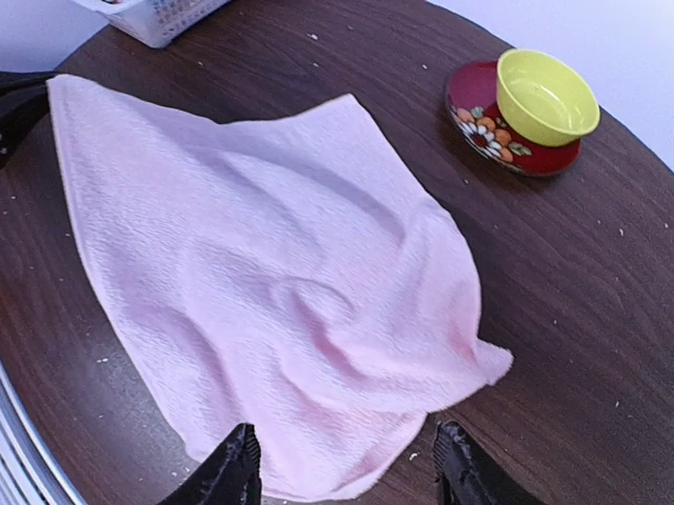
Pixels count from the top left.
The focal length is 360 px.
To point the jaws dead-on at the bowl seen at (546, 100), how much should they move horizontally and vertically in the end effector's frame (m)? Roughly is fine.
right by 0.22 m, up by 0.11 m
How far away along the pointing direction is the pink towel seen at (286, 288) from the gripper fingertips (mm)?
147 mm
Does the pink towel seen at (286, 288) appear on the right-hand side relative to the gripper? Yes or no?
no
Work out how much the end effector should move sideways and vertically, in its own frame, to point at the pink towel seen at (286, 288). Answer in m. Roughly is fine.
left by 0.04 m, down by 0.03 m
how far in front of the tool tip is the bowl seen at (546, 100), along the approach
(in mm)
292 mm
